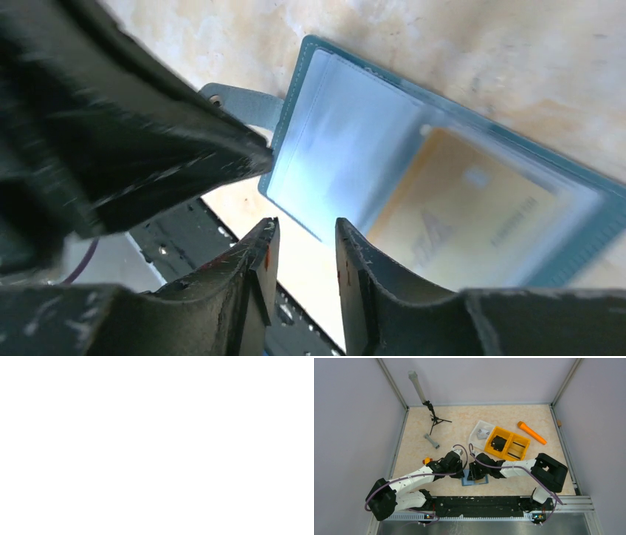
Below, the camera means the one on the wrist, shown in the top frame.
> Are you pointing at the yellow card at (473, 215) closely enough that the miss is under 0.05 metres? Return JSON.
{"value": false}
